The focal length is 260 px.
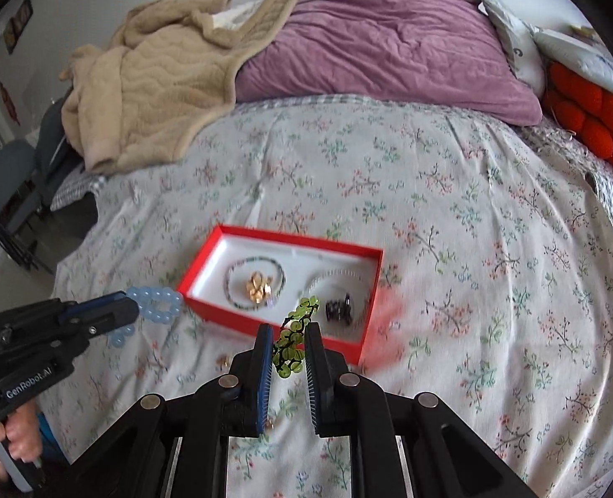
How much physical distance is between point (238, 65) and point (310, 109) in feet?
0.790

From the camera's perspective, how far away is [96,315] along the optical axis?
0.373ft

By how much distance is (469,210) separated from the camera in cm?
29.5

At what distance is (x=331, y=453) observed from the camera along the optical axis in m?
0.166

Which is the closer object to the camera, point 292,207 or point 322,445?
point 322,445

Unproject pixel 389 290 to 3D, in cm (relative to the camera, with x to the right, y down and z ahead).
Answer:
(8.9, 4.3, 26.0)

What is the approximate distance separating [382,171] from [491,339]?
0.265m

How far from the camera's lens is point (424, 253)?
277 millimetres

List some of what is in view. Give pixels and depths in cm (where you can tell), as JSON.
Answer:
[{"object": "green bead bracelet", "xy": [292, 342]}, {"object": "purple pillow", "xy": [381, 54], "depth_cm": 45.5}, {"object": "chair", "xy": [8, 184]}, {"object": "beige blanket", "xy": [159, 75], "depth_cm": 56.6}]

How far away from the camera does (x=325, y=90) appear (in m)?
0.527

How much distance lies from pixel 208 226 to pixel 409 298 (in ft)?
0.915

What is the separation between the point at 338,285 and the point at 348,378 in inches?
6.23

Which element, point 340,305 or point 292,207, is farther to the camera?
point 292,207

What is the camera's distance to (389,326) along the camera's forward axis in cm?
23.6

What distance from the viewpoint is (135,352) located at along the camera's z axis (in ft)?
0.792

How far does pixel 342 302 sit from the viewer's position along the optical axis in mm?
214

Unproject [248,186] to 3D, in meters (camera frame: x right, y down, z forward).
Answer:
(-0.093, -0.102, 0.399)

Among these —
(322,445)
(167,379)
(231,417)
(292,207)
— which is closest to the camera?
(231,417)
